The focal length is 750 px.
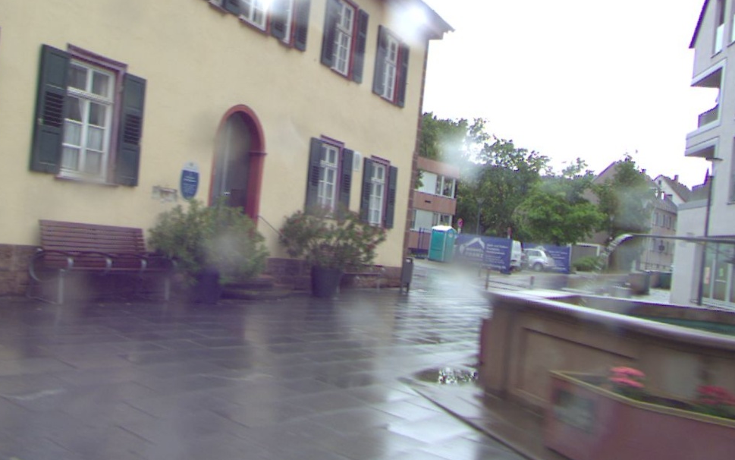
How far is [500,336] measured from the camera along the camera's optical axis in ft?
23.9

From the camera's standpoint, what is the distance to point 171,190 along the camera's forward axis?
11.4m

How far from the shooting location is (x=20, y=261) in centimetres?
867

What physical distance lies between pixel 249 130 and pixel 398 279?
308 inches

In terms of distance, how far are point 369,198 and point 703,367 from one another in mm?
13247

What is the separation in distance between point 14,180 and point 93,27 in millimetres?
2362

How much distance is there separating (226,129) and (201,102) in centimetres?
131

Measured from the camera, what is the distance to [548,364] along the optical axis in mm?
6676

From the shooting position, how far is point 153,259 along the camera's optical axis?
1104 cm

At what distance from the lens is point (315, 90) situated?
50.6 feet

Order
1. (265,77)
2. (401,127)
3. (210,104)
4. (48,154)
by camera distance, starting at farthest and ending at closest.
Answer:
(401,127) → (265,77) → (210,104) → (48,154)

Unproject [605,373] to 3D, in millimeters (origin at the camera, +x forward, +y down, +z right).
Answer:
(5365, 920, 1572)

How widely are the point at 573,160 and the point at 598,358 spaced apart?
5812 centimetres

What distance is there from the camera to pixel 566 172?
6312cm

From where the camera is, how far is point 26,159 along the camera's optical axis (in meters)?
8.75

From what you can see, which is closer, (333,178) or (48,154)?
(48,154)

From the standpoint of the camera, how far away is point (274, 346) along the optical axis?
1447 cm

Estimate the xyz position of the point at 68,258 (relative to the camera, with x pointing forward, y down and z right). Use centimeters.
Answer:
(859, 33, -358)

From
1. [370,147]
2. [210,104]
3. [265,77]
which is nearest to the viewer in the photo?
[210,104]

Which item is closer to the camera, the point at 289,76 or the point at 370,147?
the point at 289,76

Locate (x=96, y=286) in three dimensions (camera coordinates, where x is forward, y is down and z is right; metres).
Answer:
(9.94, 0.75, -3.74)

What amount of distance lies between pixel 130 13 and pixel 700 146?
90.6 feet
